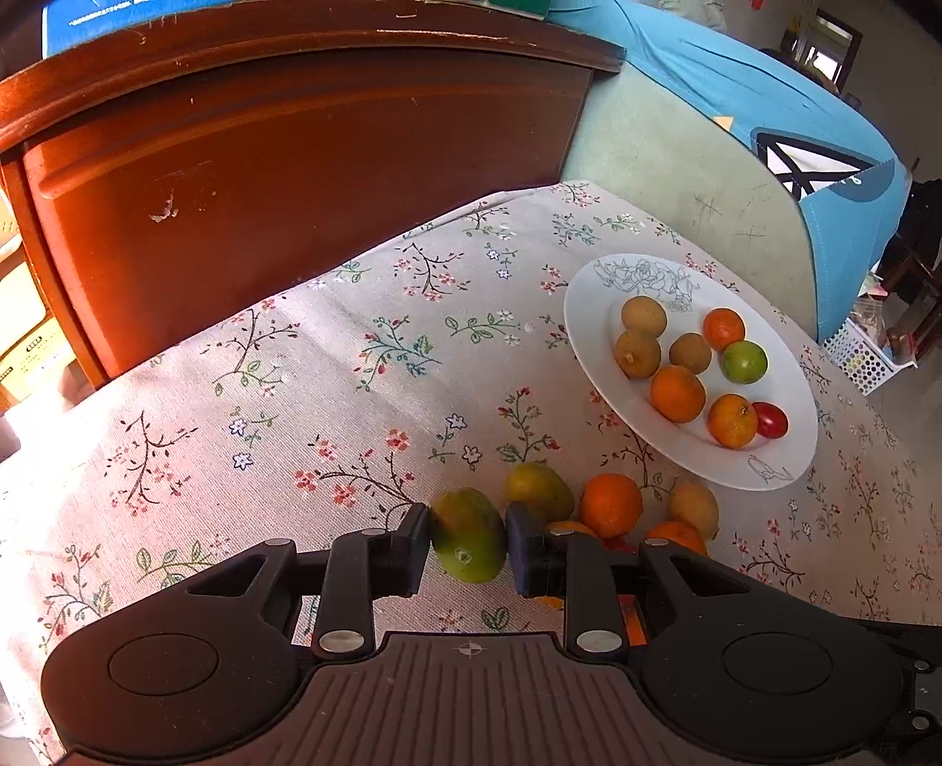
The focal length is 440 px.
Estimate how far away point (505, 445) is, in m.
0.208
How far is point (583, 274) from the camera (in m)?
0.281
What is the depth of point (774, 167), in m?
0.268
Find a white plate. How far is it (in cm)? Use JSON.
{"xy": [770, 464], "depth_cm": 21.5}
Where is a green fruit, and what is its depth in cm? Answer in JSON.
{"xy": [469, 535], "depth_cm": 13.9}
